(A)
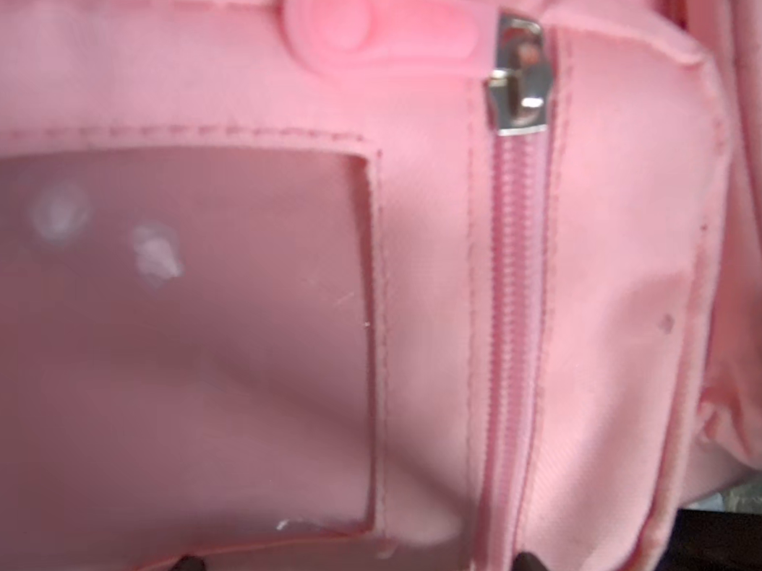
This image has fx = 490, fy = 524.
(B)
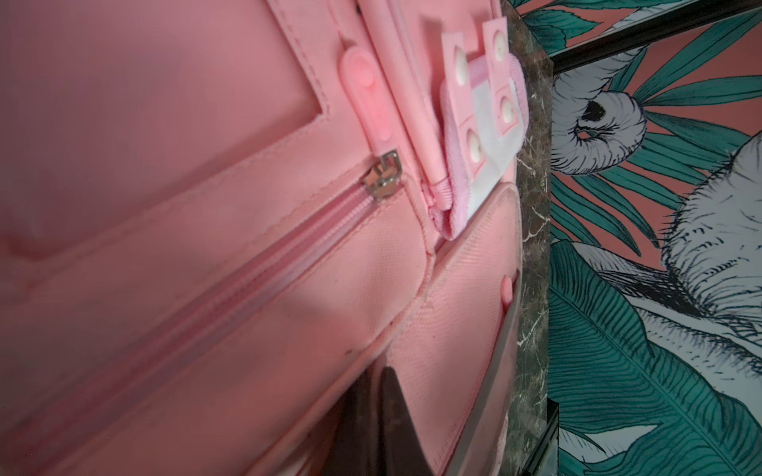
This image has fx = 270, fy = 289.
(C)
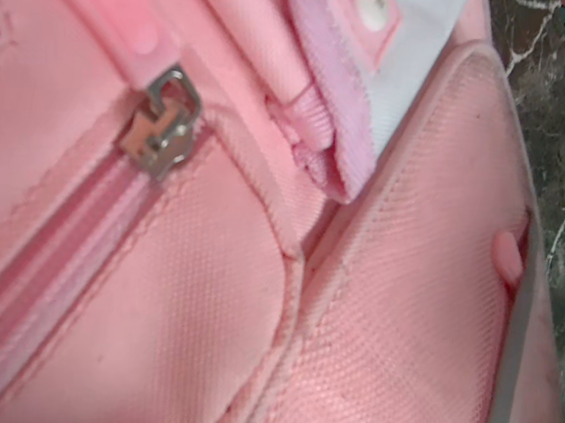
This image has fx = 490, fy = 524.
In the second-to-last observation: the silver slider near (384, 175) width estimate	0.5 inches
